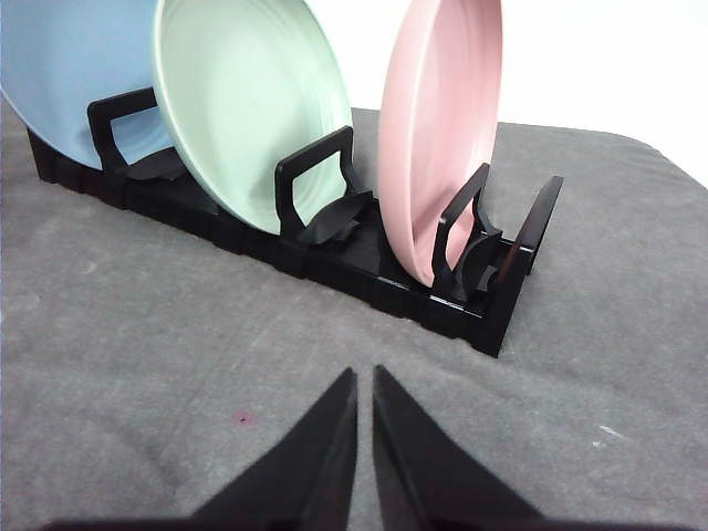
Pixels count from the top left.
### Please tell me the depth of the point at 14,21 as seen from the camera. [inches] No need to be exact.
14 in

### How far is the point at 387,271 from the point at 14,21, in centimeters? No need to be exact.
32 cm

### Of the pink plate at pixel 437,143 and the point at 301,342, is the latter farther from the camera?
nope

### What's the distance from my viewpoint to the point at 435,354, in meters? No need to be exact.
0.30 m

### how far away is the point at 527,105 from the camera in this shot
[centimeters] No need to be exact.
69 cm

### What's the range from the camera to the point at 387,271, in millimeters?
330 mm

